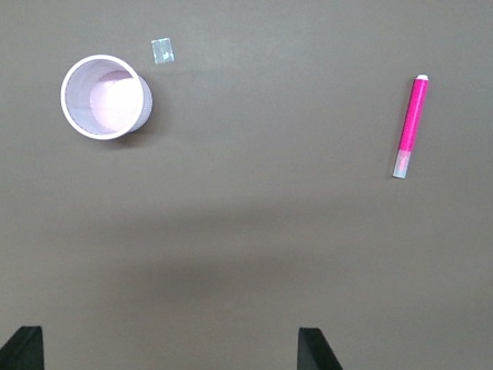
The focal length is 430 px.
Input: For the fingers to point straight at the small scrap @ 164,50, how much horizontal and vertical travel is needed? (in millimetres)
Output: Left 34mm and up 182mm
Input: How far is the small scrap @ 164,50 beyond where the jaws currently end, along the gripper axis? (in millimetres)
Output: About 391mm
